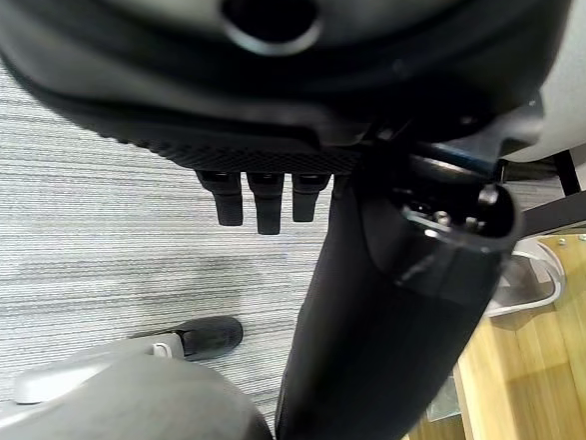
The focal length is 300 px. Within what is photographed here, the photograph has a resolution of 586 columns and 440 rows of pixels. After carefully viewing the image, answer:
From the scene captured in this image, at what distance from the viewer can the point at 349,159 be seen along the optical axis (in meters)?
0.07

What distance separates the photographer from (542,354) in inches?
15.74

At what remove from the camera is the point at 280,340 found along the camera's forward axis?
1.856ft

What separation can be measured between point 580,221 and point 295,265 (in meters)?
0.44

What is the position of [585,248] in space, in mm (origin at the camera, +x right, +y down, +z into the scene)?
(408, 40, 407)

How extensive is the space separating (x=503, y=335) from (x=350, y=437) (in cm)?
42.3

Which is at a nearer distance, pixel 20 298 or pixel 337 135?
pixel 337 135

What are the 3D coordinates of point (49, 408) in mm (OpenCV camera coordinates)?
(-74, 57, 91)

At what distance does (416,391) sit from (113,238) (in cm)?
57.2

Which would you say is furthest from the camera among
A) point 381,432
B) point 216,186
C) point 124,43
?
point 216,186

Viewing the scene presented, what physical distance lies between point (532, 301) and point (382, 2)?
1.548ft

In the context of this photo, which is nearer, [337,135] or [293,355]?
[337,135]

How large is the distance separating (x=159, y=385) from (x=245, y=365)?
477mm

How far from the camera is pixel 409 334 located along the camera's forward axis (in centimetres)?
6.1

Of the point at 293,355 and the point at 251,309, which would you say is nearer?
the point at 293,355

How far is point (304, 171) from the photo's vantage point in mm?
85

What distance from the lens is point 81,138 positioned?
54.8cm

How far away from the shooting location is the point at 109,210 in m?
0.54

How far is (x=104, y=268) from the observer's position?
0.52 m

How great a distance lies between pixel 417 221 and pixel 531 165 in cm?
104.6

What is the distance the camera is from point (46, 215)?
1.676 ft

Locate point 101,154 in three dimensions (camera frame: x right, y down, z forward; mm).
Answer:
(-338, -115, 551)

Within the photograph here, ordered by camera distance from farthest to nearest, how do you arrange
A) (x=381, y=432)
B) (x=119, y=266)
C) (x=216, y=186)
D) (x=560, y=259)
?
(x=119, y=266) > (x=560, y=259) > (x=216, y=186) > (x=381, y=432)
